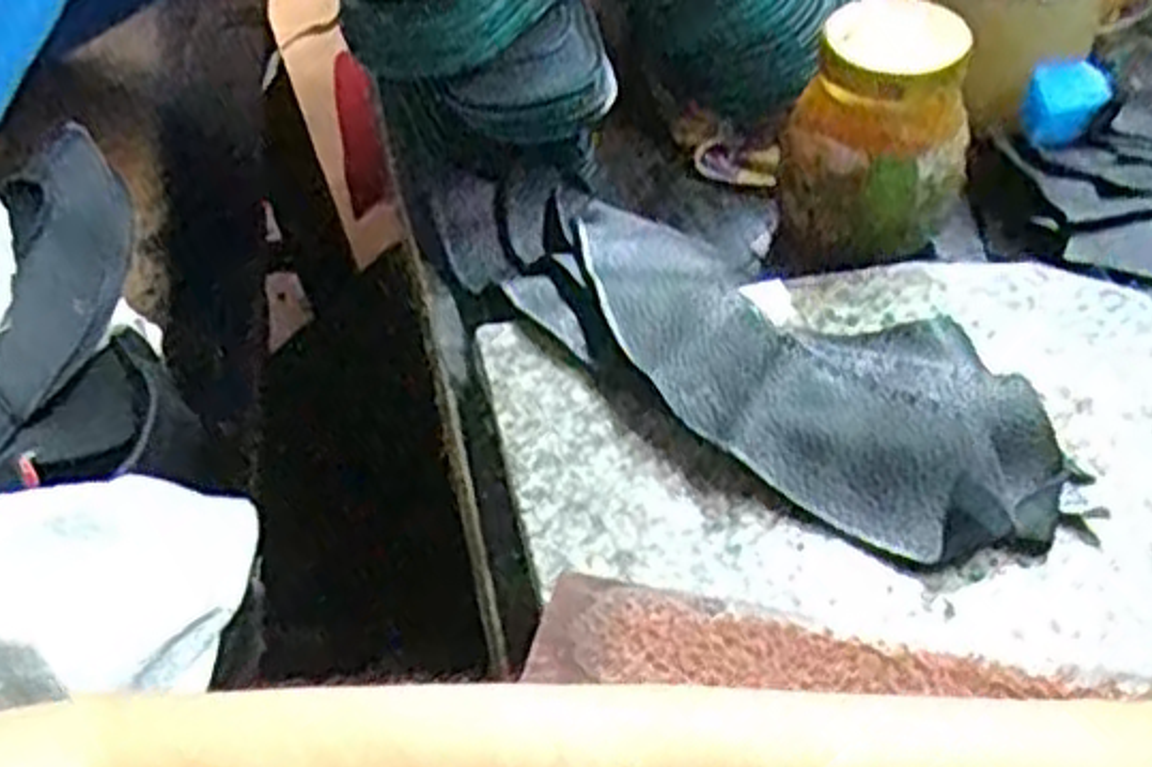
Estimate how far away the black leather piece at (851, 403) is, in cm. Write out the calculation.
Edges: (604, 320), (1068, 477)
Physical size ≈ 17.3 cm
Apparent size = sqrt((1068 - 604)^2 + (477 - 320)^2) = 490 px
Focal length ≈ 1210 px
Depth = focal length * physical size / apparent size = 1210 * 17.3 / 490 = 42.7 cm
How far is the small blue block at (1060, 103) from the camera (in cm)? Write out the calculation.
Edges: (1022, 98), (1112, 98)
Physical size ≈ 4.0 cm
Apparent size = 1112 - 1022 = 90 px
Depth = focal length * physical size / apparent size = 1210 * 4.0 / 90 = 53.8 cm
